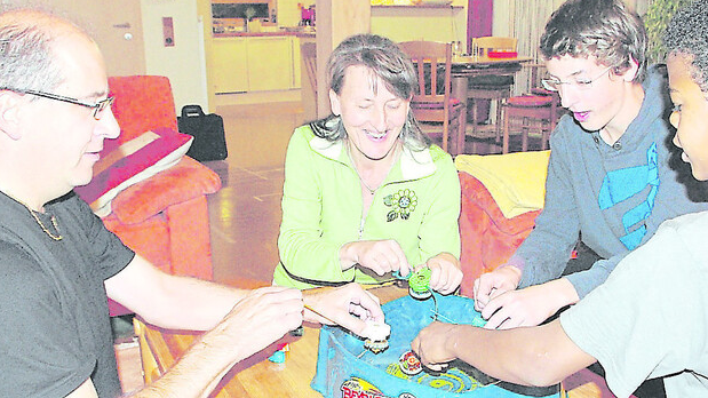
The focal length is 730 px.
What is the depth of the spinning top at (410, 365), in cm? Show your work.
Edge pixels: (402, 353), (417, 375)
Physical span ≈ 5.6 cm
Span in the image = √((417 − 402)² + (375 − 353)²) = 27 px
Depth = focal length × physical span ÷ span in the image = 730 × 5.6 ÷ 27 = 151.4 cm
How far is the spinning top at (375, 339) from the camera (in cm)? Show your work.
Edge pixels: (376, 321), (376, 353)
Physical span ≈ 6.8 cm
Span in the image = 353 − 321 = 32 px
Depth = focal length × physical span ÷ span in the image = 730 × 6.8 ÷ 32 = 155.1 cm
